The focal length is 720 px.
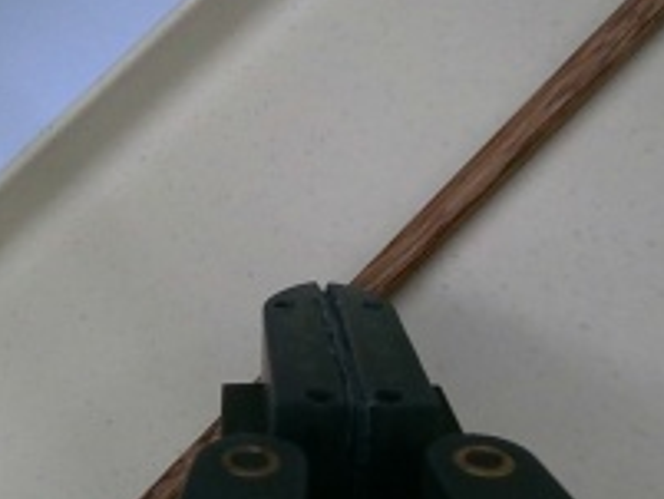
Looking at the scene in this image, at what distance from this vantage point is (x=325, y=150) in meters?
0.131

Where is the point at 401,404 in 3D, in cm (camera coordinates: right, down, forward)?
(0.7, 1.5, 7.1)

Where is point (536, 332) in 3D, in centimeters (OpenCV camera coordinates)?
(3.0, 1.3, 11.0)

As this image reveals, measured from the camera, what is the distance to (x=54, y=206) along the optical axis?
5.53 inches

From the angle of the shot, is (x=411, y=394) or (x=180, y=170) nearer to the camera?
(x=411, y=394)

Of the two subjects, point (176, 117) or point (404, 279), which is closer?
point (404, 279)

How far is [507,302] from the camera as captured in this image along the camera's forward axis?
0.370 feet

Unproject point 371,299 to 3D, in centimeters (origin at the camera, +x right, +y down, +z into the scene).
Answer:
(0.5, 0.7, 9.4)

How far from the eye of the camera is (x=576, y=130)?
0.120m

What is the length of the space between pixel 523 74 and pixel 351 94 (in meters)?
0.029

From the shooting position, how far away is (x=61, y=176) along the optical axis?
0.458 feet

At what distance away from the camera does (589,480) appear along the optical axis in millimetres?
101

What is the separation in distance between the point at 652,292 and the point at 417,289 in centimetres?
3.4

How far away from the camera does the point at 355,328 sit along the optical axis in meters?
0.086

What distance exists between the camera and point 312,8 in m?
0.143

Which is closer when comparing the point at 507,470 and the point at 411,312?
the point at 507,470

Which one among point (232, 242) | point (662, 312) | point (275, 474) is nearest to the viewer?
point (275, 474)

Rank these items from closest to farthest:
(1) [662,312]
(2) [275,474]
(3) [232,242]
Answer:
(2) [275,474], (1) [662,312], (3) [232,242]

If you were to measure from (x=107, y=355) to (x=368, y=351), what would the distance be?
2.55 inches

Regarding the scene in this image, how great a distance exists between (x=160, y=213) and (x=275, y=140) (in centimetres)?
2.6

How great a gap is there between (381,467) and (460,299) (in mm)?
48

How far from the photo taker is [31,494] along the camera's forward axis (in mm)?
121

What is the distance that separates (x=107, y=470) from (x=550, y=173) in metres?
0.089
